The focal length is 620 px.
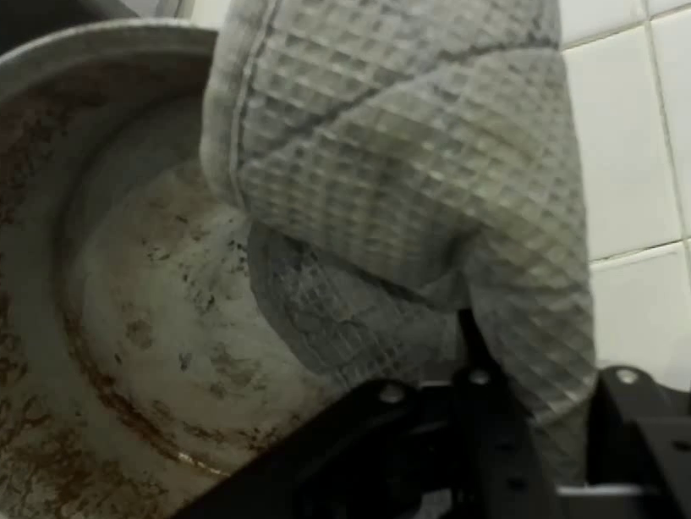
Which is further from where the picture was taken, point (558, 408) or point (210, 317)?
point (210, 317)

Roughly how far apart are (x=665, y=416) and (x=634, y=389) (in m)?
0.013

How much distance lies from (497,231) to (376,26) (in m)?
0.041

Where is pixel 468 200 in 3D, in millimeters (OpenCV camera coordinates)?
(22, -10, 107)

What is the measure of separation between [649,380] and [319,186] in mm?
77

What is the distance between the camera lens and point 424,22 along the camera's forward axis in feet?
0.348

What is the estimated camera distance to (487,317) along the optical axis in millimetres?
117

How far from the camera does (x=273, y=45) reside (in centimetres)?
10.9

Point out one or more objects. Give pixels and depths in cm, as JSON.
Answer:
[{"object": "limp grey waffle-textured fabric cloth", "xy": [393, 119], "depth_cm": 10.6}]

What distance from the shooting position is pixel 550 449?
121 millimetres

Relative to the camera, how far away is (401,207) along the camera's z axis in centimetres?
11.2

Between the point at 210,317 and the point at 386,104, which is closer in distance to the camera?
the point at 386,104

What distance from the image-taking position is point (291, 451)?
104 millimetres

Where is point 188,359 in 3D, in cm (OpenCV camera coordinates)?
(-5.3, 3.4, 21.7)

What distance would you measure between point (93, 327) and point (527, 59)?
17.1 cm

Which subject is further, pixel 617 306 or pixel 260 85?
pixel 617 306

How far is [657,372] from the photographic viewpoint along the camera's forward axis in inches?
13.33

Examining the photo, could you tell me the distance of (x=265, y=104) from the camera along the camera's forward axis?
0.111 metres
